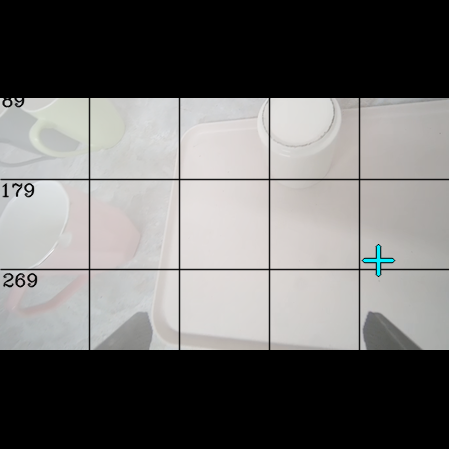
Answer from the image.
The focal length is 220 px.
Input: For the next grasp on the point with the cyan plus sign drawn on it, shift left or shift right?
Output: right
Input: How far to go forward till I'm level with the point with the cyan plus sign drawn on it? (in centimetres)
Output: 12.8 centimeters
